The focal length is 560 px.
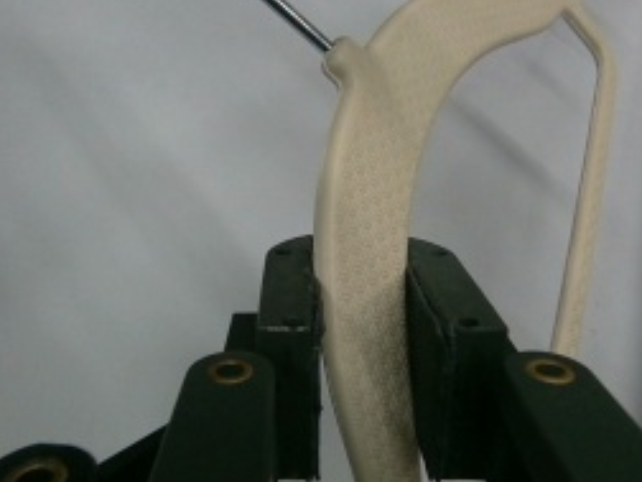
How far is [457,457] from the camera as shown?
75mm

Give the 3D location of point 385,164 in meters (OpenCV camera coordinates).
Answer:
(0.010, -0.012, 0.089)

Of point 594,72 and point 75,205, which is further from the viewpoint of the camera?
point 594,72

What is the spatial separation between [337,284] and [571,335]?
102mm

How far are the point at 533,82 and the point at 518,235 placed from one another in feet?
0.228

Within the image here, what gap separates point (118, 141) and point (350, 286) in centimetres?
11.8

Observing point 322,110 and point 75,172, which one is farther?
point 322,110

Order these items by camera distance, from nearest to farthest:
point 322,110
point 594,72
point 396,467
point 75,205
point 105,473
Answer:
point 105,473, point 396,467, point 75,205, point 322,110, point 594,72

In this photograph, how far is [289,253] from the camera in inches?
3.74

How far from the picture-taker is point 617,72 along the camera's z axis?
21.6 cm

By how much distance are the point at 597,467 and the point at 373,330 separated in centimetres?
3.8

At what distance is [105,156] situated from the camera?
17.0 centimetres

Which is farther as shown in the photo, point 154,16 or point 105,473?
point 154,16

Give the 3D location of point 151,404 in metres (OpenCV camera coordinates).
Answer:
(-0.042, 0.040, 0.134)

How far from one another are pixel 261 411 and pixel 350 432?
0.025 meters

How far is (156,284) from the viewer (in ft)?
0.495

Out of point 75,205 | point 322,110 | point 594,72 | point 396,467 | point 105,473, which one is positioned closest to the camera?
point 105,473

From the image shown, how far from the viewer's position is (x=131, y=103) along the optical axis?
18.1cm

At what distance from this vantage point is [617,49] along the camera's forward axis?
8.79 inches

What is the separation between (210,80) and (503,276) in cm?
11.6

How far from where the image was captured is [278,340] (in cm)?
7.4

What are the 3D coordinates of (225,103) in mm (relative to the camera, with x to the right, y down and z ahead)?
(-32, -46, 186)

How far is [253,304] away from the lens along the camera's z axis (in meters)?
0.150
